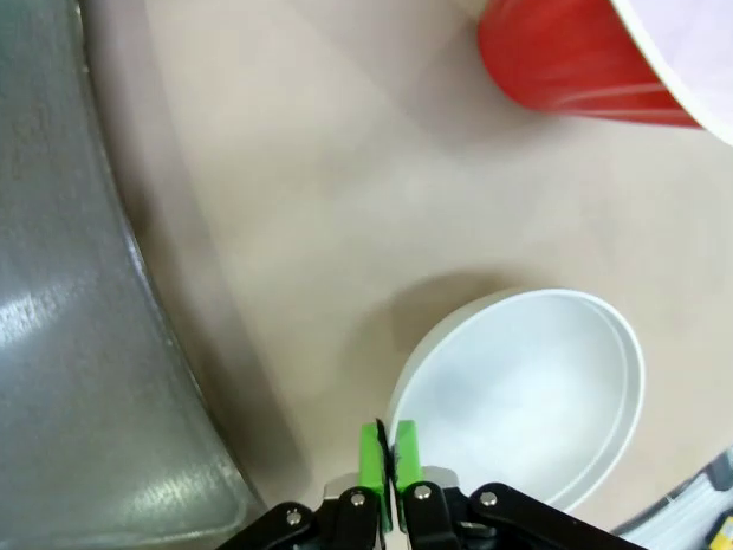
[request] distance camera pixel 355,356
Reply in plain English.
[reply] Looking through the camera, pixel 355,356 is about 18.4 cm away.
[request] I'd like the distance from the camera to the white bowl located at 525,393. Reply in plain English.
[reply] The camera is separated from the white bowl located at 525,393 by 15.9 cm.
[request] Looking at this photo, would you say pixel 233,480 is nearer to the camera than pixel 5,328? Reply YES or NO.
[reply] NO.
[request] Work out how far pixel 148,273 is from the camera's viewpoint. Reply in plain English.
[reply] Pixel 148,273 appears at a camera distance of 15.0 cm.
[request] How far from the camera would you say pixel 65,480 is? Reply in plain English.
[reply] Along the camera's viewing axis, pixel 65,480 is 15.4 cm out.
